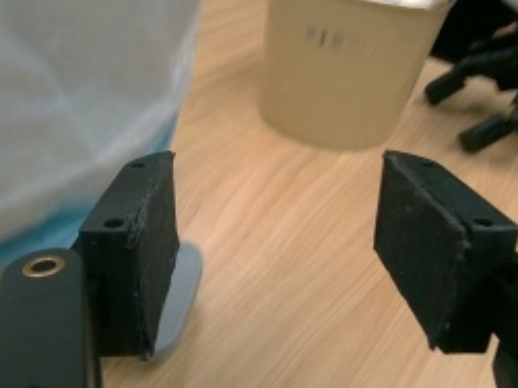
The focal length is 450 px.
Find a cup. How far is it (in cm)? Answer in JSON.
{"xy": [358, 5], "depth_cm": 30.0}
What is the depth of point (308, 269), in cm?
29.0
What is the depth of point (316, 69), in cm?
34.3
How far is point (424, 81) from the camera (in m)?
0.51
